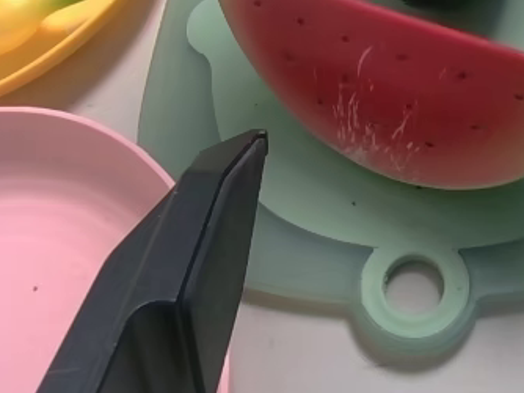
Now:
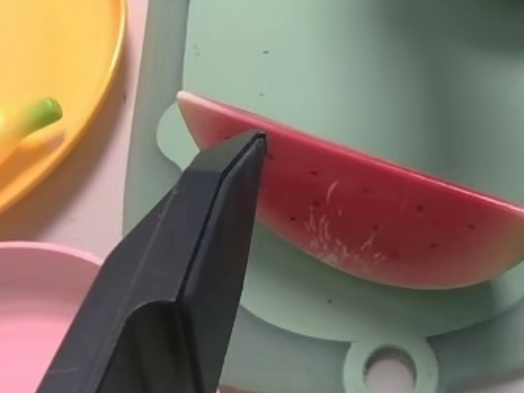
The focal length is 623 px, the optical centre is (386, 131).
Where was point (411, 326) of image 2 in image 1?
[443, 235]
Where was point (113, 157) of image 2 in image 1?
[140, 46]
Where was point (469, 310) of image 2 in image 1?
[510, 225]
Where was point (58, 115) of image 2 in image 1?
out of view
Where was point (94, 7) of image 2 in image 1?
out of view
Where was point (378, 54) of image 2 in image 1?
out of view
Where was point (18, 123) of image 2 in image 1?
out of view
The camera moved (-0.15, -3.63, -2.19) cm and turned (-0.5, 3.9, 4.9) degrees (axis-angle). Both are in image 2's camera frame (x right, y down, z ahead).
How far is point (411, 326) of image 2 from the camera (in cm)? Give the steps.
In image 1: (443, 235)
Lens distortion: small
Corrected for the turn = (443, 235) rotated by (0.5, -3.9, -4.9) degrees = (409, 226)
Parallax in y = 226 - 326 = -100 px
Pixels from centre = 226 - 131 = 95 px
Depth = (focal length * move down - pixels from centre * move ahead) / parallax = (623 * (-3.63) - 95 * (-2.19)) / (-100) = (-2261.49 - (-208.05)) / (-100) = -2053.44 / (-100) = 20.5 cm
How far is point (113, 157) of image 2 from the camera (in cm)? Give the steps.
In image 1: (140, 46)
Lens distortion: small
Corrected for the turn = (140, 46) rotated by (0.5, -3.9, -4.9) degrees = (82, 62)
Parallax in y = 62 - 157 = -95 px
Pixels from centre = 62 - 131 = -69 px
Depth = (focal length * move down - pixels from centre * move ahead) / parallax = (623 * (-3.63) - (-69) * (-2.19)) / (-95) = (-2261.49 - 151.11) / (-95) = -2412.6 / (-95) = 25.4 cm
